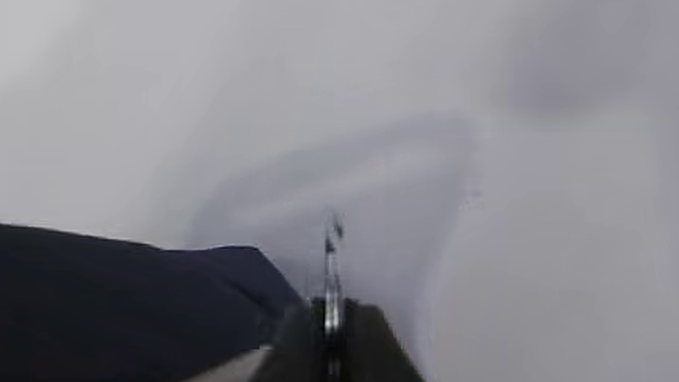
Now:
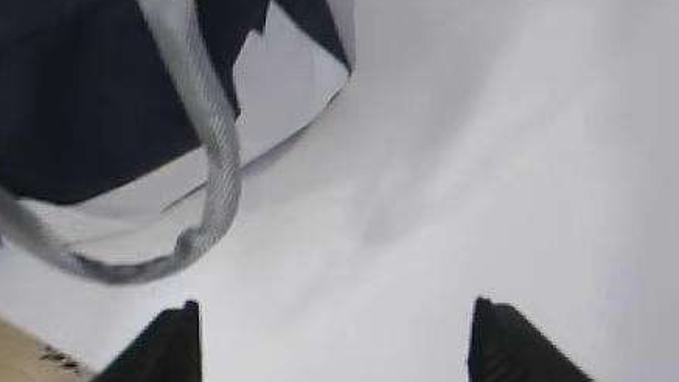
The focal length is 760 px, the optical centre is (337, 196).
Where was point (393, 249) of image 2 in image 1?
out of view
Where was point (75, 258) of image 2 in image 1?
out of view
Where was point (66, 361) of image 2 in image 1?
out of view
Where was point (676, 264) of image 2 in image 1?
out of view
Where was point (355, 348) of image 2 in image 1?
out of view
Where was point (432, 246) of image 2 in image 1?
out of view
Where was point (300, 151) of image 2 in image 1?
out of view
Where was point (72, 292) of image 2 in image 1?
out of view
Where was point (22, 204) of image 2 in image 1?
out of view
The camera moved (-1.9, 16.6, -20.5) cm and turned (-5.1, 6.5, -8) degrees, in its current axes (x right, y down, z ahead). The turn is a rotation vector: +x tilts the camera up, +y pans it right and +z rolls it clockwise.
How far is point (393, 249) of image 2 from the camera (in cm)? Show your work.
In image 1: out of view, so can't triangulate
Depth ~ 44.7 cm
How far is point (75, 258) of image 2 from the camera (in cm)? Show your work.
In image 1: out of view, so can't triangulate
Depth ~ 34.4 cm
